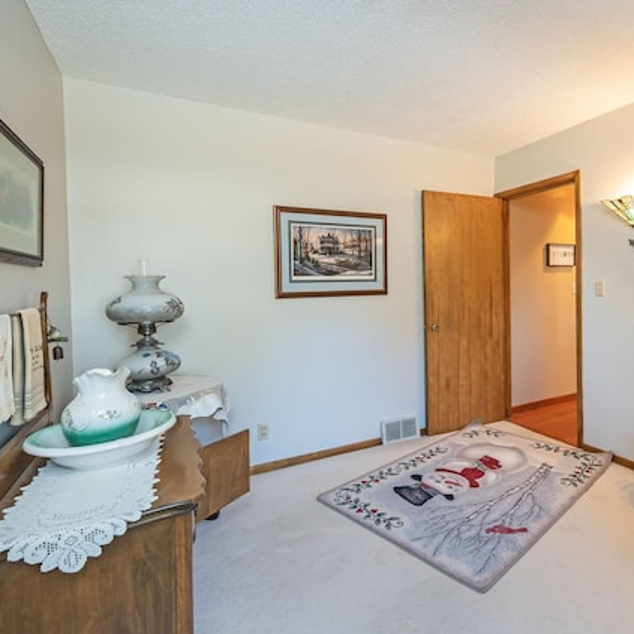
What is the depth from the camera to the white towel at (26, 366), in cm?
137.0
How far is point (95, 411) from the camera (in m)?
1.30
